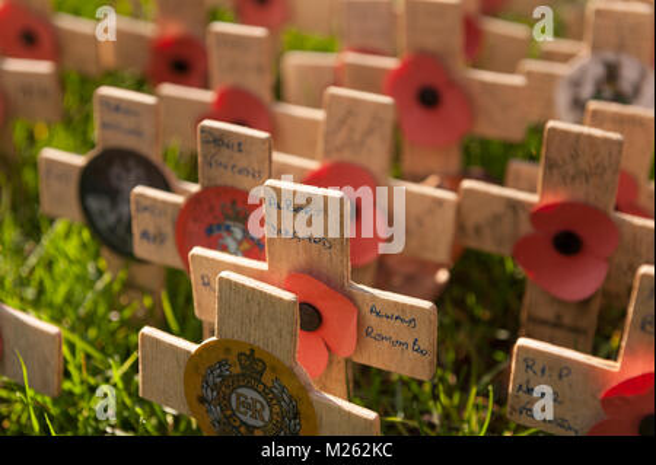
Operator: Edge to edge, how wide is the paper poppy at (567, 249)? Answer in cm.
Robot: Approx. 2.9 centimeters.
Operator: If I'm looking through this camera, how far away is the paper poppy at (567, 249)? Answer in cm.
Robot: Approx. 41.4 centimeters.
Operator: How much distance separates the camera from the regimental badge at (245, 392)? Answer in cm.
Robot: Approx. 35.3 centimeters.
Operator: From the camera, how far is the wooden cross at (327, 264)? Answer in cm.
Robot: Approx. 35.2 centimeters.
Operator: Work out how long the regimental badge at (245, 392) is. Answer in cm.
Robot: Approx. 3.6 centimeters.
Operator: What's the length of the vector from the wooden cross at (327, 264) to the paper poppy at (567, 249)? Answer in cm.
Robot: Approx. 9.5 centimeters.
